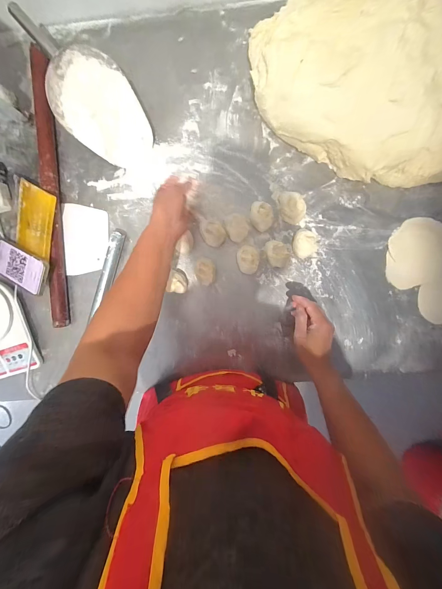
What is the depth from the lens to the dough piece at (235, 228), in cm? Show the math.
Edge pixels: (237, 213), (237, 243)
Actual size across the view ≈ 6.2 cm
Apparent size = 243 − 213 = 30 px
Focal length ≈ 240 px
Distance = focal length × actual size ÷ apparent size = 240 × 6.2 ÷ 30 = 49.6 cm
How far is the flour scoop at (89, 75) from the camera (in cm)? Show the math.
Edge pixels: (13, 2), (101, 157)
Actual size across the view ≈ 34.7 cm
Apparent size = √((101 − 13)² + (157 − 2)²) = 178 px
Distance = focal length × actual size ÷ apparent size = 240 × 34.7 ÷ 178 = 46.8 cm
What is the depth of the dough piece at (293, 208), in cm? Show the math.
Edge pixels: (292, 191), (292, 225)
Actual size across the view ≈ 7.0 cm
Apparent size = 225 − 191 = 34 px
Distance = focal length × actual size ÷ apparent size = 240 × 7.0 ÷ 34 = 49.4 cm
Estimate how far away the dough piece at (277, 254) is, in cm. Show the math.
Edge pixels: (277, 240), (277, 268)
Actual size across the view ≈ 5.8 cm
Apparent size = 268 − 240 = 28 px
Distance = focal length × actual size ÷ apparent size = 240 × 5.8 ÷ 28 = 49.7 cm
